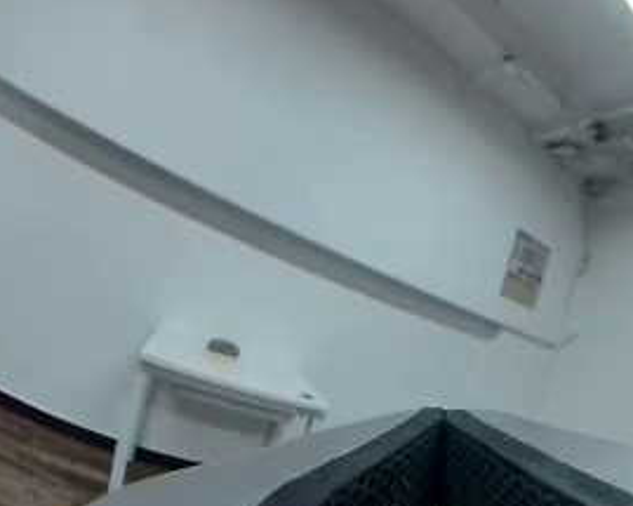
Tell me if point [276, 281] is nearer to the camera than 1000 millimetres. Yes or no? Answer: No
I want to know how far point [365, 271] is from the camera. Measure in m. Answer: Close to 2.444 metres.
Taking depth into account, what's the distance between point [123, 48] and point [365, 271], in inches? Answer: Somewhere around 79.3 inches.
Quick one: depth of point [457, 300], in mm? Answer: It's roughly 2434 millimetres from the lens.
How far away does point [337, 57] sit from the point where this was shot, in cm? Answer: Close to 219.2 centimetres.
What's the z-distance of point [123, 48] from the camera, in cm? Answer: About 185.1 centimetres.
